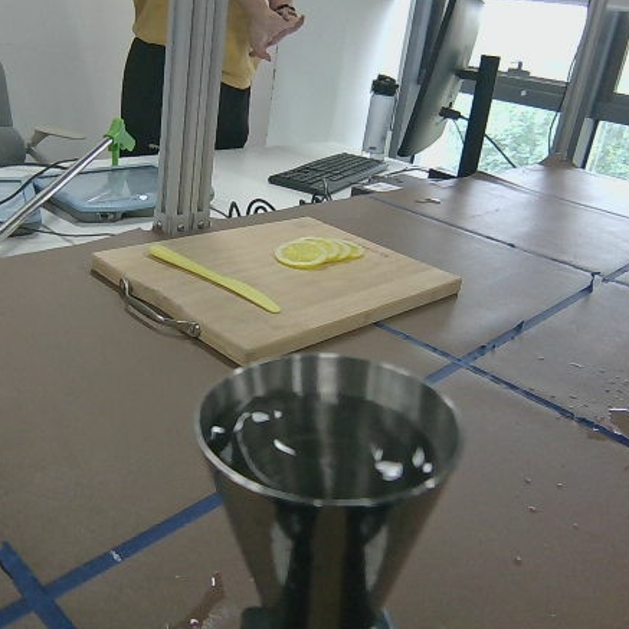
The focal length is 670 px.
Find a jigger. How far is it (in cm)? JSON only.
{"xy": [311, 485], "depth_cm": 21.0}
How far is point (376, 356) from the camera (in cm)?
58.6
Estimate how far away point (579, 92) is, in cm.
156.8
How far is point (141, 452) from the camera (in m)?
0.425
